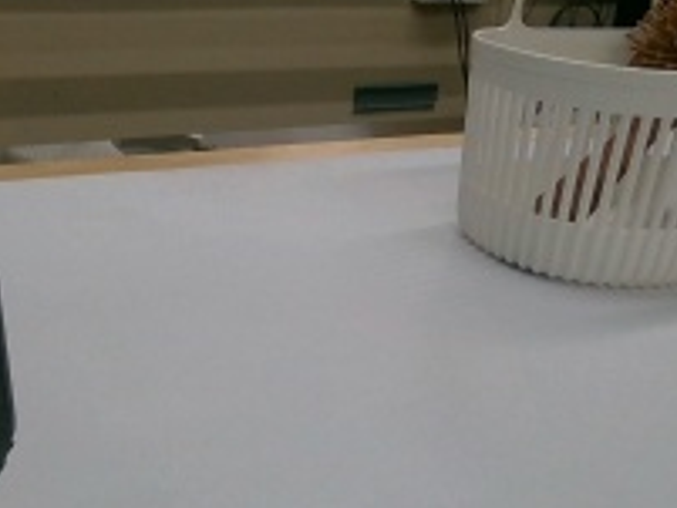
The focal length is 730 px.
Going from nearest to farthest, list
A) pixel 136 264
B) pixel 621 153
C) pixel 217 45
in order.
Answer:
pixel 621 153 → pixel 136 264 → pixel 217 45

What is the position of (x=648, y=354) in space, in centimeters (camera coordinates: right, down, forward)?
(12.1, 4.0, 29.8)

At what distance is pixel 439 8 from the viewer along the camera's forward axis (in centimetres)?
163.3

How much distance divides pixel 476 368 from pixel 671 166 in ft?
0.406

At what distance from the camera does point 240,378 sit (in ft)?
0.868

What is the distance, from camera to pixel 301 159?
1.621 ft

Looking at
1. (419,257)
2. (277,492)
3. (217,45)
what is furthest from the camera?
(217,45)

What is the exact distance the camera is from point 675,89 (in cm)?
30.1

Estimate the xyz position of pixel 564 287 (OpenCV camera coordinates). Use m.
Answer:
(0.104, 0.016, 0.348)

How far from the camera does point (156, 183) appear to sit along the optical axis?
0.438 metres

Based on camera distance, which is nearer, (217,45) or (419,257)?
(419,257)

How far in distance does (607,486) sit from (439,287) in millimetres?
129

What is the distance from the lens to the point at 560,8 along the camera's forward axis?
1.632m

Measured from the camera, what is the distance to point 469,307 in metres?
0.324

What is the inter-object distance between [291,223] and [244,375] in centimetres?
14.3

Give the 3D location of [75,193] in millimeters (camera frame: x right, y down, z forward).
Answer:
(-153, -35, 414)

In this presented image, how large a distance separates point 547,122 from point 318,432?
17.3cm

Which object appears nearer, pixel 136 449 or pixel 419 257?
pixel 136 449

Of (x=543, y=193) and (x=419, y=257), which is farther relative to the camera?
(x=419, y=257)

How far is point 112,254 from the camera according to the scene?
34.7cm

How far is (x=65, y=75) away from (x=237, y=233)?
1.145 metres

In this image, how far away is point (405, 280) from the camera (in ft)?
1.130

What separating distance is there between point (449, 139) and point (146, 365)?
0.424 metres
